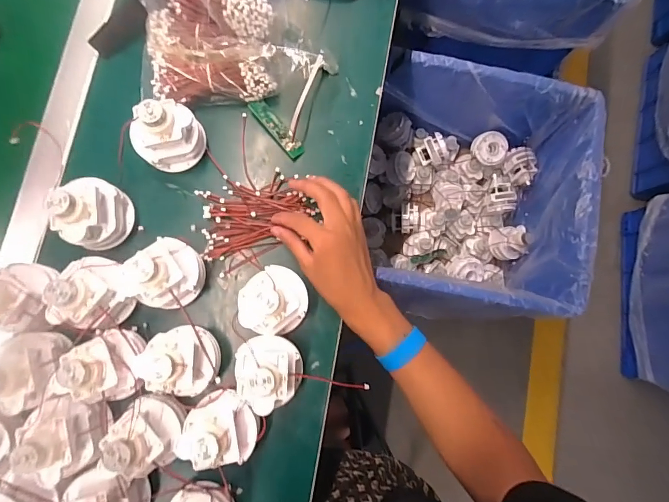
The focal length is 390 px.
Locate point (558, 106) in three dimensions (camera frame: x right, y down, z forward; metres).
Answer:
(0.417, -0.269, 0.719)

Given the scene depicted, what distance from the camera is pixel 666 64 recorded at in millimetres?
1268

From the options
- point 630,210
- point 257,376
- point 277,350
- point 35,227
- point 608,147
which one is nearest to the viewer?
point 257,376

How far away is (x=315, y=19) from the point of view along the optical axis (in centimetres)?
48.8

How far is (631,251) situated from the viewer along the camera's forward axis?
124.9 cm

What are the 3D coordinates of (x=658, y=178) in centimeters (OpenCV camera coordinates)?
(104.6, -23.3, 124.4)

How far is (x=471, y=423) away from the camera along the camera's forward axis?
375 millimetres

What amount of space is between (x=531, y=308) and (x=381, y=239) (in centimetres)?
35.3

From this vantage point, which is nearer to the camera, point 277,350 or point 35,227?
point 277,350

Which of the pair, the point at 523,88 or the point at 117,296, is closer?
the point at 117,296

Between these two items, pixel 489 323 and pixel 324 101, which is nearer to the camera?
pixel 324 101

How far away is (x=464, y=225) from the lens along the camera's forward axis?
2.852ft

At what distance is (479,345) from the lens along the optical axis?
3.697 feet

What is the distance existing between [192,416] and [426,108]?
733mm

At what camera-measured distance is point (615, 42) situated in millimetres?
1496

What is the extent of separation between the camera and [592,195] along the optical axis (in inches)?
26.29

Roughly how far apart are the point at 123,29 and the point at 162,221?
247 mm

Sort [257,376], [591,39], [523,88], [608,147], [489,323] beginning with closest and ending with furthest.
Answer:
[257,376] → [523,88] → [591,39] → [489,323] → [608,147]

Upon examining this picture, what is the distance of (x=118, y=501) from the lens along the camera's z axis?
35.5 centimetres

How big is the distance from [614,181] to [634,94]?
35.2cm

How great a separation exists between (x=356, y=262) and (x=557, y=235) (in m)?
0.484

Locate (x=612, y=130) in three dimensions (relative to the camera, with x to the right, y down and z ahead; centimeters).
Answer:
(104.0, -44.9, 144.5)

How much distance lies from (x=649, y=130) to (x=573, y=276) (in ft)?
3.601
